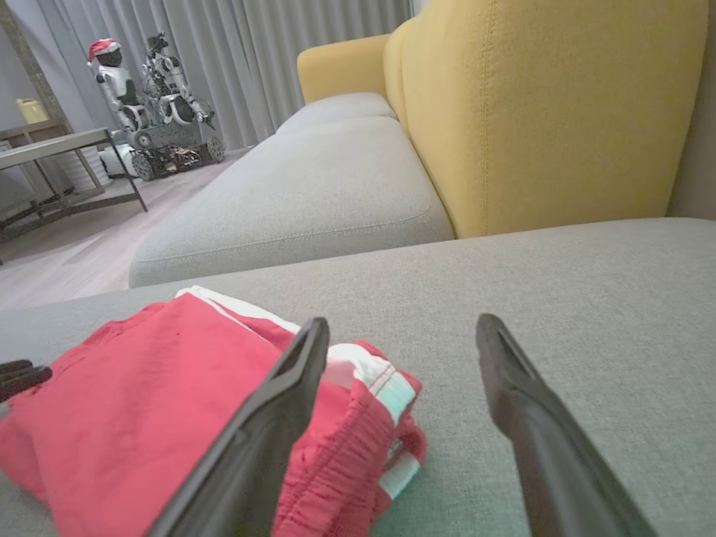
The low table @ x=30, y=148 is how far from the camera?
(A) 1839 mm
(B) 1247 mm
A
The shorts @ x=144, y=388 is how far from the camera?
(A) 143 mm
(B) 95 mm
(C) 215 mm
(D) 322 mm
C
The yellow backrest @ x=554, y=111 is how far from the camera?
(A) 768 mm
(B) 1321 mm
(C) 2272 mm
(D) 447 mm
D
